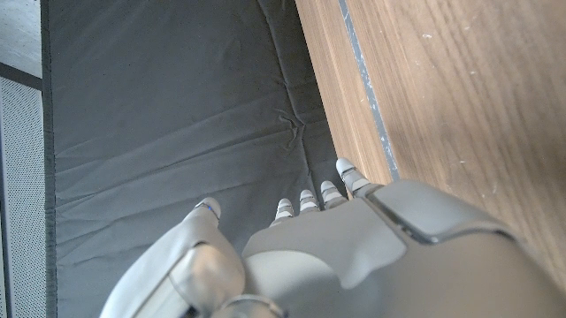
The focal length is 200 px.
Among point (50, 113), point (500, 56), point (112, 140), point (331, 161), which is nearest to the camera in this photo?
point (500, 56)

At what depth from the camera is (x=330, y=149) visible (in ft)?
1.750

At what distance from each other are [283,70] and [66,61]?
74.2cm

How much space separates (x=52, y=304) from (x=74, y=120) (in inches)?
18.98

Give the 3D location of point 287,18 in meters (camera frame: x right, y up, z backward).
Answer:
(0.026, 0.386, -0.569)

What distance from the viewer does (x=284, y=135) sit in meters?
0.539

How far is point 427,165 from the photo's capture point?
0.557 feet

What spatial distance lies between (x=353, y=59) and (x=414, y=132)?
137 mm

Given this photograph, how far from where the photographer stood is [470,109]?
0.119 metres

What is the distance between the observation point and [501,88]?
10.0 cm

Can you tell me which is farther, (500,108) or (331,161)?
(331,161)

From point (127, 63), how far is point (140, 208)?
424mm

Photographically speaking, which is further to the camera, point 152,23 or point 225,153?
point 152,23

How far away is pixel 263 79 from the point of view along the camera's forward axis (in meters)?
0.555

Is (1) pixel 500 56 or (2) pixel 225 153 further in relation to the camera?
(2) pixel 225 153

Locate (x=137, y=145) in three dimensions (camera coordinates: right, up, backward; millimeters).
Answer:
(-409, 50, -570)

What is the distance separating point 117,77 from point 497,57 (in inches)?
32.74

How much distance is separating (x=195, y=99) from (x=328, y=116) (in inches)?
14.75

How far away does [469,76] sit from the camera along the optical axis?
0.115 m

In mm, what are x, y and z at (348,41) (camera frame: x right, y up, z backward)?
(95, 152, -266)

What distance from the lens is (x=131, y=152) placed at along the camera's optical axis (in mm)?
569

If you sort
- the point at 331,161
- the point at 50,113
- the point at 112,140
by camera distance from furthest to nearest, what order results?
the point at 50,113
the point at 112,140
the point at 331,161

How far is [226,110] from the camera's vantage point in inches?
21.70
